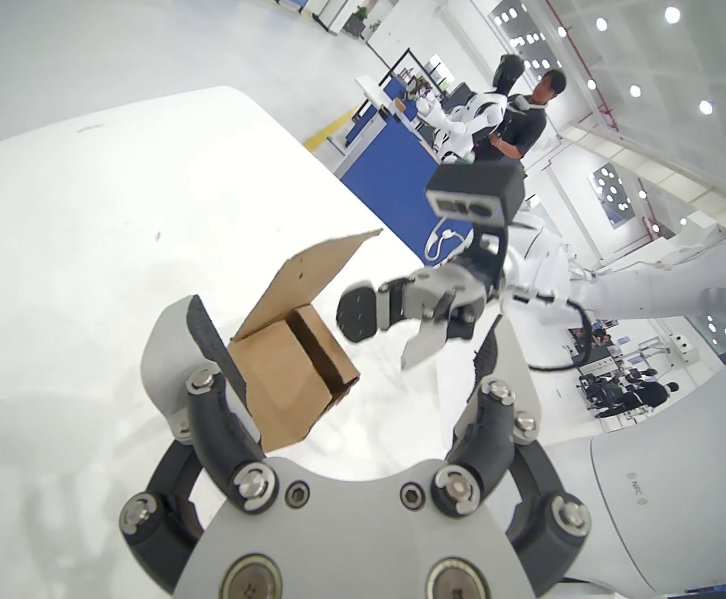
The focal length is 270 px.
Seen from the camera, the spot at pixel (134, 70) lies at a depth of one hundred thirty-one centimetres.
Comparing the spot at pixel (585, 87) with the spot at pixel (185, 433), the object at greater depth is the spot at pixel (585, 87).
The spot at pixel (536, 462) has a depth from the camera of eight centimetres.
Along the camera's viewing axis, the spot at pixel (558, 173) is five hundred eighty-seven centimetres out.
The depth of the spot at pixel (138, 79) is one hundred thirty-one centimetres.
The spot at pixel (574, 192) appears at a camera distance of five hundred eighty centimetres.
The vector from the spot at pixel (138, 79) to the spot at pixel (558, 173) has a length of seven hundred fifty-seven centimetres.
